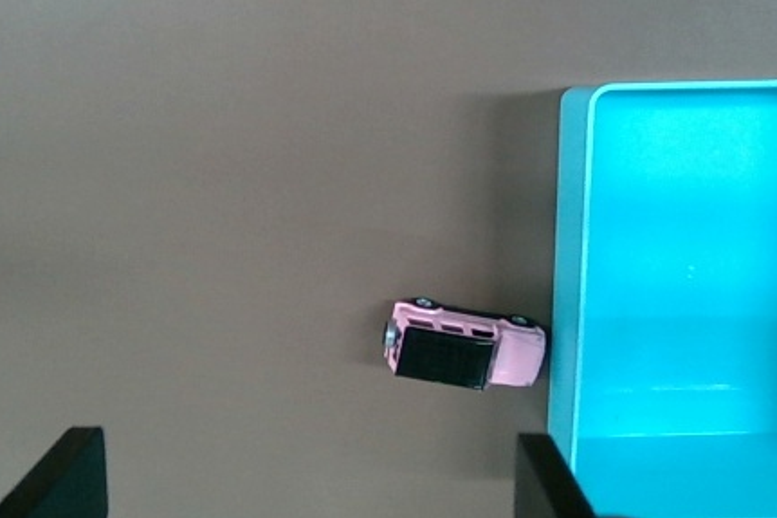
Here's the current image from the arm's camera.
Depth reading at the turquoise bin at (745, 240) in centimetres? Reply in plain English.
Answer: About 55.6cm from the camera.
Hey, how wide's the pink jeep toy at (437, 342) in centimetres? Reply in plain English.
Answer: It's about 5.9cm across.
Give the true size of the pink jeep toy at (437, 342) along its longest axis. I need it in centimetres. Reply in plain English.
Answer: I make the pink jeep toy at (437, 342) about 12.4cm.
What's the z-distance of the pink jeep toy at (437, 342) from the camera in centimetres? Reply in plain English.
Answer: About 53.3cm.
